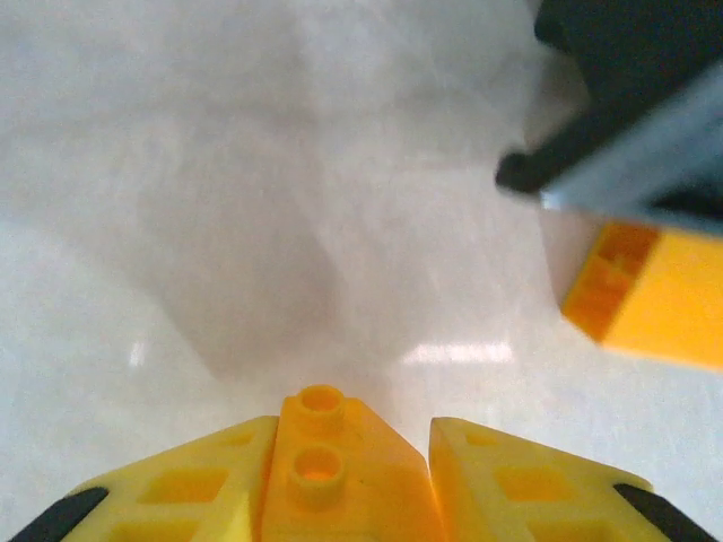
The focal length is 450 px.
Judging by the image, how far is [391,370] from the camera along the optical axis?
10.6 centimetres

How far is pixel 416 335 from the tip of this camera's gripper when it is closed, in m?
0.03

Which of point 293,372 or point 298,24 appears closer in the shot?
point 298,24

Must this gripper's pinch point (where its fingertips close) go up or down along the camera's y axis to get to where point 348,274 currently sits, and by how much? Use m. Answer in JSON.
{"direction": "up", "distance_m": 0.035}

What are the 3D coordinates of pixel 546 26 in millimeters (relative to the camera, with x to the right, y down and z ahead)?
(34, -43, 77)

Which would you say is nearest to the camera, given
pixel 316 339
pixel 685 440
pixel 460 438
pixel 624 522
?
pixel 624 522

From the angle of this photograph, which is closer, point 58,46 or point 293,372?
point 58,46

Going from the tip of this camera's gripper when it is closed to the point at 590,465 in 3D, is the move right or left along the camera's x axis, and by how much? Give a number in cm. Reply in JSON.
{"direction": "right", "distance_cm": 3.6}

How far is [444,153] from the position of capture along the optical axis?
0.285ft

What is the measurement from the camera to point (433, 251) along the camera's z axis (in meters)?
0.10

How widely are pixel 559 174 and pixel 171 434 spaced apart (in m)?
0.10

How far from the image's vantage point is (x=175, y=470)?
6.9 cm

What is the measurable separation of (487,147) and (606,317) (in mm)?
45

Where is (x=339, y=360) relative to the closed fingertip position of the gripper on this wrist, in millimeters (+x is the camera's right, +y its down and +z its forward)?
(-4, -15, 9)

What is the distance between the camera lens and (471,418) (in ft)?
0.38

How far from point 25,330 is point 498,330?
10.1cm

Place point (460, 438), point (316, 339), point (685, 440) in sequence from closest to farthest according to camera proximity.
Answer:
point (460, 438) < point (316, 339) < point (685, 440)

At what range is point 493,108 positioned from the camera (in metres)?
0.09

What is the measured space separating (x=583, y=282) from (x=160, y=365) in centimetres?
9.7

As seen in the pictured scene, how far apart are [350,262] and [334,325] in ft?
0.05

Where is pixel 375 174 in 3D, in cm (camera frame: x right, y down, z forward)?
(0.4, -1.9, 8.6)

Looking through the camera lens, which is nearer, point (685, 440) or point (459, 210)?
point (459, 210)

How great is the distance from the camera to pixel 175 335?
92 mm

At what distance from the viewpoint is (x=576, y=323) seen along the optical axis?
0.337 ft

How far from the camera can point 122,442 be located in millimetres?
100

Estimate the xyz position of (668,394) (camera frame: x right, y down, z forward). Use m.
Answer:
(0.091, 0.035, 0.127)
